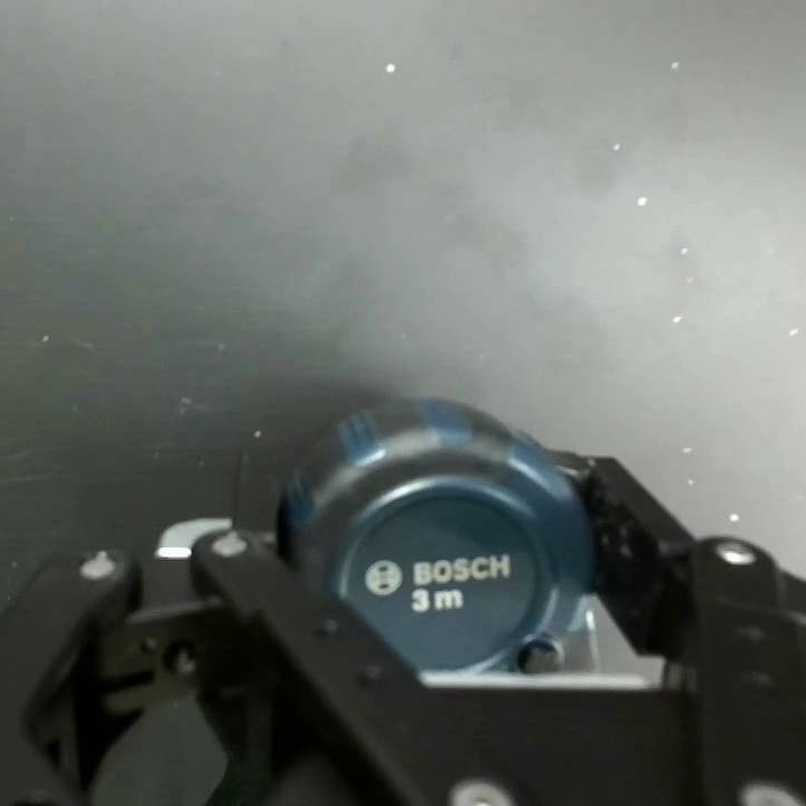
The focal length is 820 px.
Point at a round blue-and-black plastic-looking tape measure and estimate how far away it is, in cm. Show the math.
Position in the image: (439, 542)
Edge pixels: (332, 433), (566, 633)
Size in pixels = sqrt((566 - 332)^2 + (633 - 433)^2) = 308 px
True size ≈ 5.7 cm
Distance = focal length * true size / size in pixels = 820 * 5.7 / 308 = 15.2 cm
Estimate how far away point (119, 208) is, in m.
0.186
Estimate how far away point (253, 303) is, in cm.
19.0
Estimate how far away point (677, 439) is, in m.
0.199
